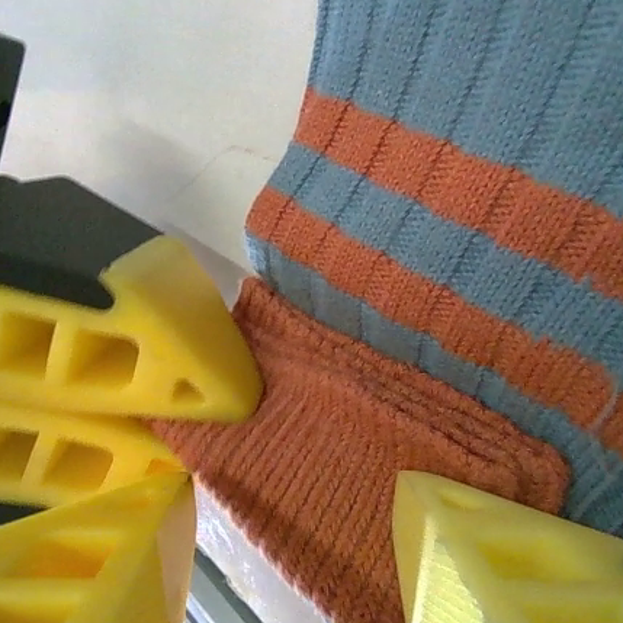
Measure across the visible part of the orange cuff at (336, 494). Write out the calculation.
True size ~ 4.0 cm
Opposite edges: (284, 575), (417, 372)
Size in the image = sqrt((417 - 284)**2 + (575 - 372)**2) = 243 px
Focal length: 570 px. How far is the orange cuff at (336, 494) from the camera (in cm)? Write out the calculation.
Depth = focal length * true size / size in the image = 570 * 4.0 / 243 = 9.4 cm
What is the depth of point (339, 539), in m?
0.091
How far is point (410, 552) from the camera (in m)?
0.083
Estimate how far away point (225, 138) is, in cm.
14.1
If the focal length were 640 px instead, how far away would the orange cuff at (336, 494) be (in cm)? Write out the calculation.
Depth = focal length * true size / size in the image = 640 * 4.0 / 243 = 10.5 cm
